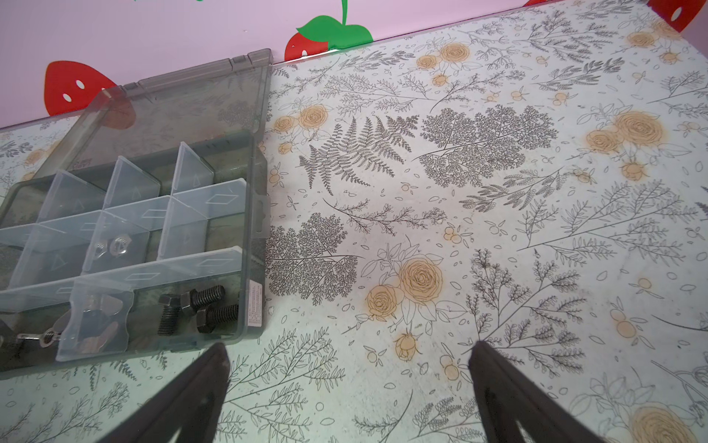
Q: How far to the side of the end effector does the smoky-grey organizer box at (253, 214) lie? (in centimeters)
A: Seen from the wrist camera, the smoky-grey organizer box at (253, 214) is offset from the fingertips by 8.6 centimetres to the left.
Q: Still short of the smoky-grey organizer box at (253, 214) after the jaws advance 30 centimetres straight ahead? Answer yes or no.
A: no
